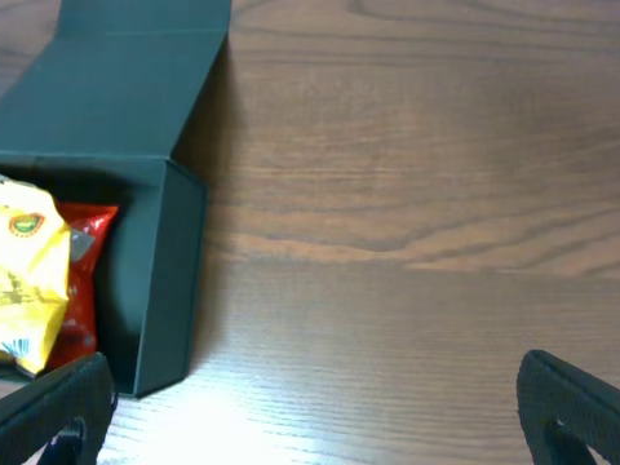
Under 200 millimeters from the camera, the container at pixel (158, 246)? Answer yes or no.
no
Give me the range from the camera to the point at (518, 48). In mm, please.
about 380 millimeters
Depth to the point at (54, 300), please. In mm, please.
about 347 millimeters
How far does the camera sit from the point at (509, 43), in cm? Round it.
about 38 centimeters
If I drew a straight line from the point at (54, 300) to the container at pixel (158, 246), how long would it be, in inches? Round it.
about 5 inches
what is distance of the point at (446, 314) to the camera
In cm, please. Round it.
about 35 centimeters
